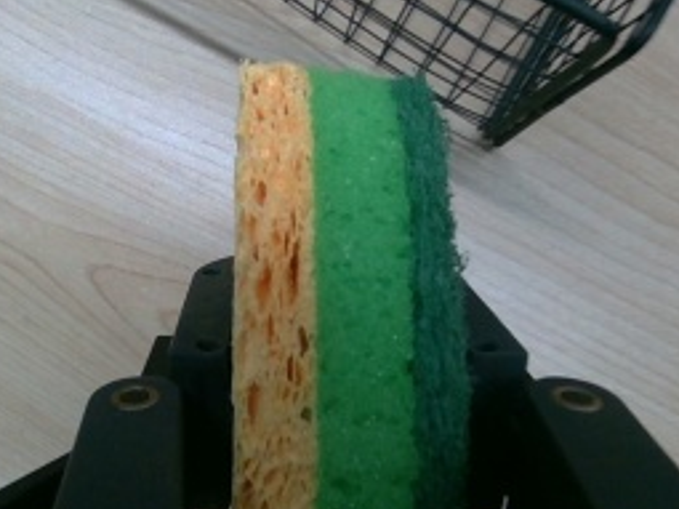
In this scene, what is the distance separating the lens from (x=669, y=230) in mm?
203

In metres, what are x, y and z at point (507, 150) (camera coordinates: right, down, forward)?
(0.055, -0.034, 0.201)

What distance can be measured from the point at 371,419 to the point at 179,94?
0.156 meters

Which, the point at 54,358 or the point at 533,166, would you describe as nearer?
the point at 54,358

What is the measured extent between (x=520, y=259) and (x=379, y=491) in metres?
0.145

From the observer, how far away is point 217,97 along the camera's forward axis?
0.636 ft

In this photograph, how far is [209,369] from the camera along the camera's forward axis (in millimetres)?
75

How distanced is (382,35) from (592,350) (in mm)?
125

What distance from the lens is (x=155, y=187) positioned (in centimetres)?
18.9

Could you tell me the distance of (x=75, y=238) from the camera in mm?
184

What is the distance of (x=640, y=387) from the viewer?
198 mm

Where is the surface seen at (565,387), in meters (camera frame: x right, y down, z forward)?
(0.030, 0.018, 0.080)

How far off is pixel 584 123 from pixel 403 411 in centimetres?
16.7

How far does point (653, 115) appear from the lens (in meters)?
0.207

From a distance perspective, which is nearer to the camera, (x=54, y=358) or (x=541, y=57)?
(x=54, y=358)

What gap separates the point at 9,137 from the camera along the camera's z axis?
0.608 feet
